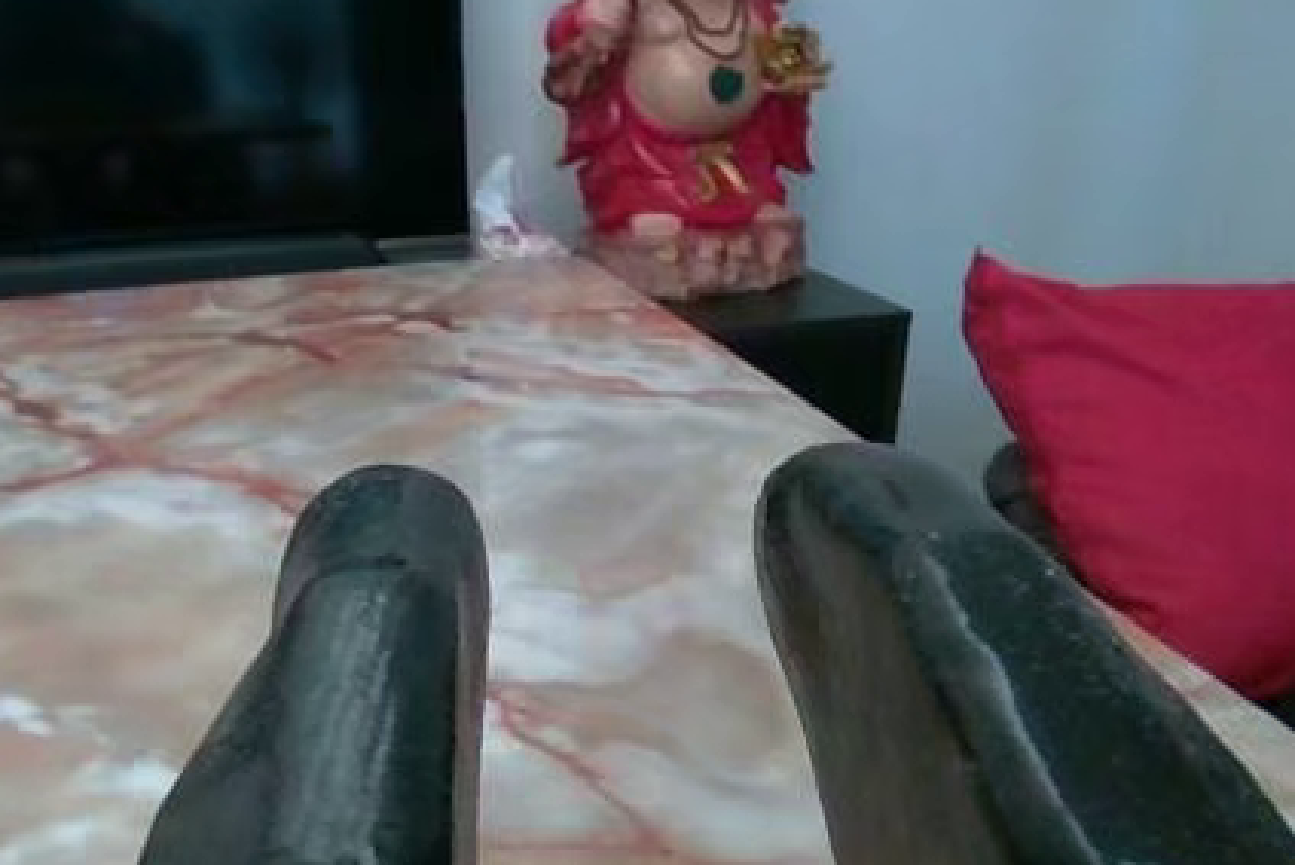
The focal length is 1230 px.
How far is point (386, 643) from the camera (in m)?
0.069
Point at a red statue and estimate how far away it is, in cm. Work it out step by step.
Position in the image: (676, 71)
Opposite edges: (570, 112), (819, 52)
Size in the image = √((819 - 570)² + (112 - 52)²) = 256 px
Actual size ≈ 28.7 cm
Distance from the camera = focal length × actual size / size in the image = 1230 × 28.7 / 256 = 137.9 cm
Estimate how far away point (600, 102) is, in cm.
137.4
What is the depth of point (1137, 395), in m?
0.865
